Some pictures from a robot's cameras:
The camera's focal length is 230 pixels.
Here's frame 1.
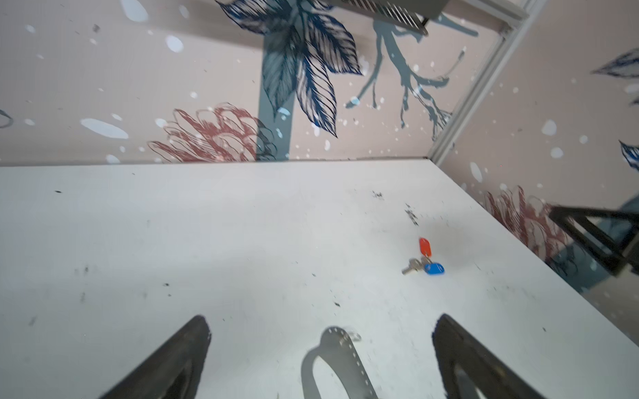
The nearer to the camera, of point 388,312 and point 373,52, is point 388,312.
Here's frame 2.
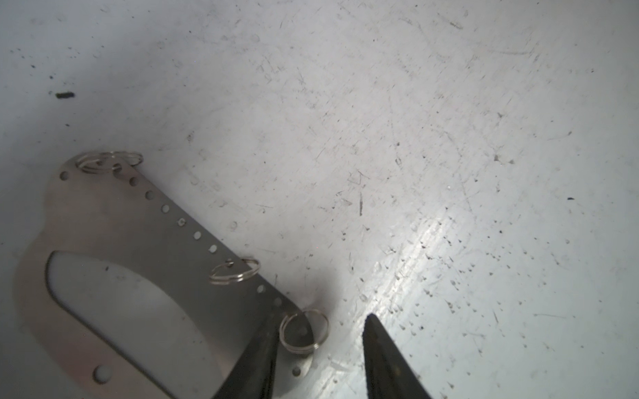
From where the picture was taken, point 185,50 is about twelve centimetres away.
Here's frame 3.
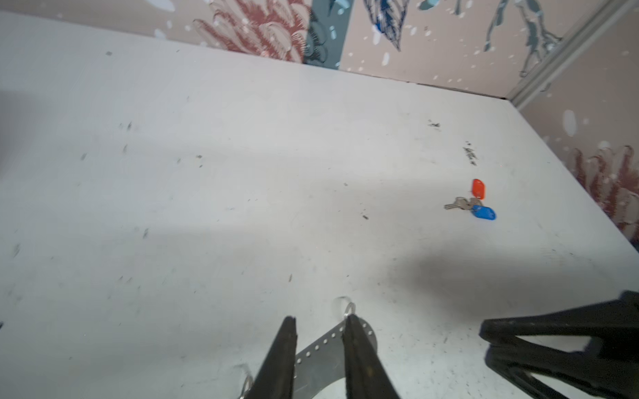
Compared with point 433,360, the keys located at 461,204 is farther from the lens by fourteen centimetres.
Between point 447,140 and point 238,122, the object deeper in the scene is point 447,140.
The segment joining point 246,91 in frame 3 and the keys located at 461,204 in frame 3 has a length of forty-one centimetres.
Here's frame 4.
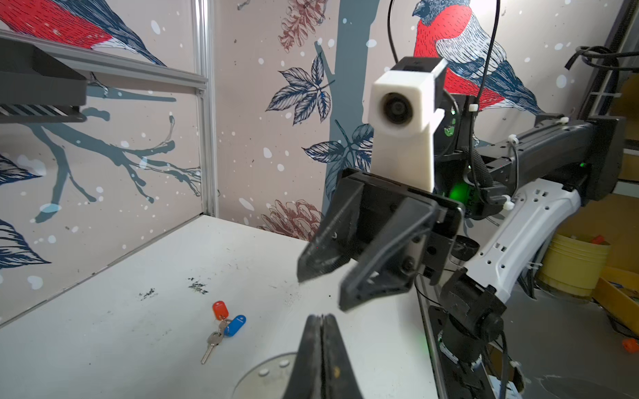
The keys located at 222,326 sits forty-four centimetres from the camera.
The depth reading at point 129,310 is forty-four centimetres.
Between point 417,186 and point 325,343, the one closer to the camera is point 325,343.
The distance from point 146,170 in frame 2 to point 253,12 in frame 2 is ten centimetres.
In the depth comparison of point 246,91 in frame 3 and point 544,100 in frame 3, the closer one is point 246,91 in frame 3.
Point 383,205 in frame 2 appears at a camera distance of thirteen centimetres.
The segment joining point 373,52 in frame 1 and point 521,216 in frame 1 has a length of fifty-nine centimetres.
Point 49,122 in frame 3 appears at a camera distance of twenty-eight centimetres.
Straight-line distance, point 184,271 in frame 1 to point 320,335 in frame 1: twenty-one centimetres.
